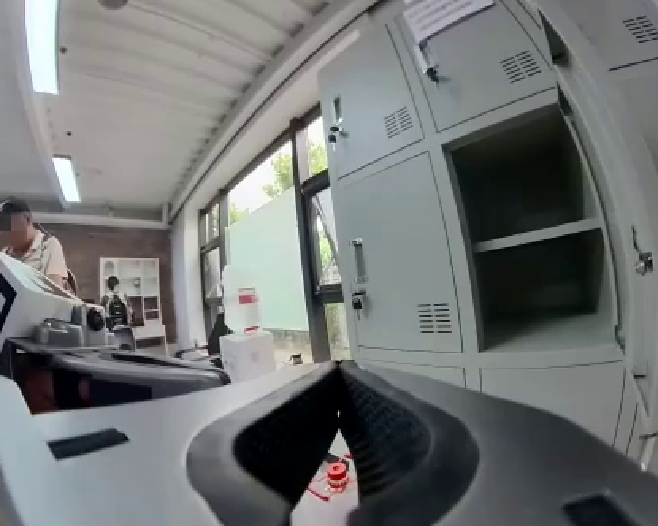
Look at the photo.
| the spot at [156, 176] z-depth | 291.7 cm |
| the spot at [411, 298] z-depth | 48.7 cm |
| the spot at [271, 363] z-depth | 161.5 cm |
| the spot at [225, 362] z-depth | 155.6 cm |
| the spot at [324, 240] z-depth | 183.4 cm |
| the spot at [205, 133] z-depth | 228.5 cm |
